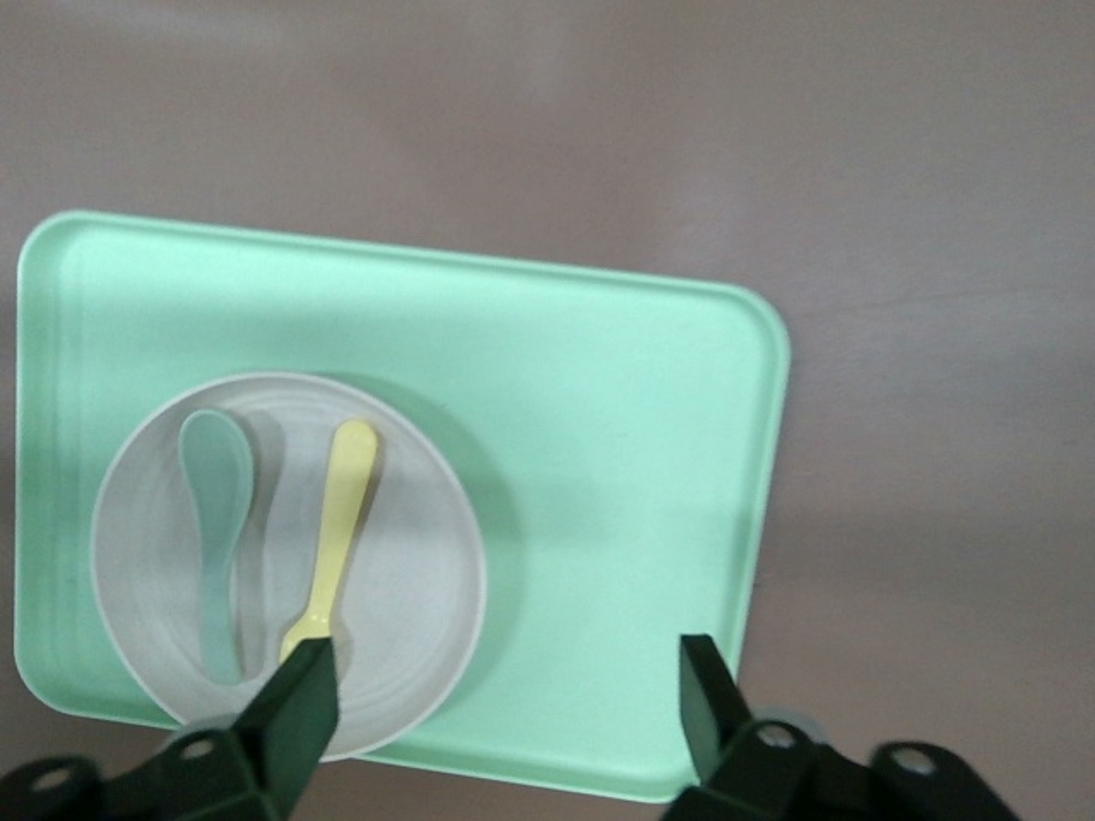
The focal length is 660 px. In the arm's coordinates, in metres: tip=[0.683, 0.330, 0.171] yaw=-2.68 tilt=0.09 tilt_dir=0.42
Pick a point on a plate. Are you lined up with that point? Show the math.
Plate: pixel (413, 602)
Going straight down, the gripper lands at: (557, 493)
Gap right in the picture ≈ -0.076 m
Gap up in the picture ≈ -0.058 m
Picture right, in the arm's axes = (cos(yaw), sin(yaw)) = (cos(-2.68), sin(-2.68)) = (-0.895, -0.445)
Picture up, in the arm's axes = (-sin(yaw), cos(yaw)) = (0.445, -0.895)
Move = gap right * picture right + gap up * picture up = -0.076 * (-0.895, -0.445) + (-0.058) * (0.445, -0.895) = (0.042, 0.086) m
Target = tip + move = (0.683, 0.330) + (0.042, 0.086) = (0.725, 0.416) m
Distance to move = sqrt(0.042^2 + 0.086^2) = 0.096 m
Lined up (within 0.02 m)? 0.096 >= 0.02, so no
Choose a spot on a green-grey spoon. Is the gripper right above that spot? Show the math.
Green-grey spoon: pixel (214, 448)
Going straight down, the gripper lands at: (557, 493)
Gap right in the picture ≈ -0.174 m
Gap up in the picture ≈ 0.024 m
Picture right, in the arm's axes = (cos(yaw), sin(yaw)) = (cos(-2.68), sin(-2.68)) = (-0.895, -0.445)
Picture up, in the arm's axes = (-sin(yaw), cos(yaw)) = (0.445, -0.895)
Move = gap right * picture right + gap up * picture up = -0.174 * (-0.895, -0.445) + 0.024 * (0.445, -0.895) = (0.166, 0.056) m
Target = tip + move = (0.683, 0.330) + (0.166, 0.056) = (0.849, 0.386) m
Distance to move = sqrt(0.166^2 + 0.056^2) = 0.175 m
Lined up (within 0.02 m)? 0.175 >= 0.02, so no
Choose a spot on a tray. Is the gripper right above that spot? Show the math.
Tray: pixel (599, 406)
Going straight down, the gripper lands at: (557, 493)
Gap right in the picture ≈ 0.022 m
Gap up in the picture ≈ 0.044 m
Picture right, in the arm's axes = (cos(yaw), sin(yaw)) = (cos(-2.68), sin(-2.68)) = (-0.895, -0.445)
Picture up, in the arm's axes = (-sin(yaw), cos(yaw)) = (0.445, -0.895)
Move = gap right * picture right + gap up * picture up = 0.022 * (-0.895, -0.445) + 0.044 * (0.445, -0.895) = (0.000, -0.049) m
Target = tip + move = (0.683, 0.330) + (0.000, -0.049) = (0.683, 0.281) m
Distance to move = sqrt(0.000^2 + (-0.049)^2) = 0.049 m
Lined up (within 0.02 m)? 0.049 >= 0.02, so no
